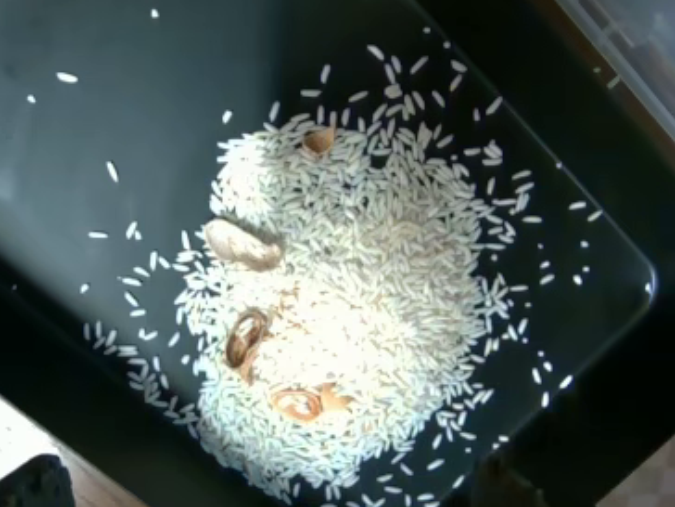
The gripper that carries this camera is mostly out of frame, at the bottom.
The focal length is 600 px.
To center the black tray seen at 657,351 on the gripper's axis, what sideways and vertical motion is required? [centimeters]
Go 14 cm right and 5 cm down.
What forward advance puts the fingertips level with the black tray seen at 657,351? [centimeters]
11 cm or so.
